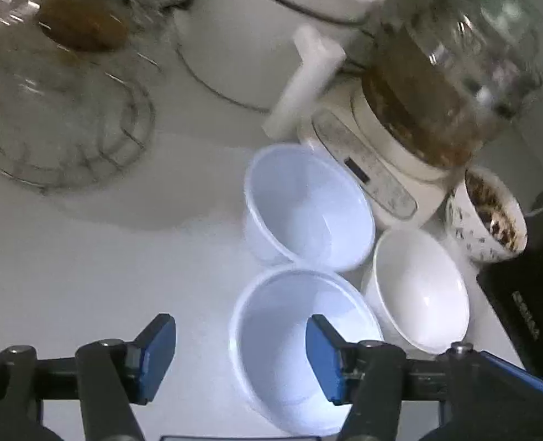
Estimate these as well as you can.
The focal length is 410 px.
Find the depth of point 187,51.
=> Its depth is about 40.6 centimeters.
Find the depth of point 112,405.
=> Its depth is about 7.0 centimeters.
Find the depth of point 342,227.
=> Its depth is about 37.5 centimeters.
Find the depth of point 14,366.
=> Its depth is about 7.8 centimeters.
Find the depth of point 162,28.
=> Its depth is about 29.7 centimeters.
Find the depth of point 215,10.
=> Its depth is about 35.2 centimeters.
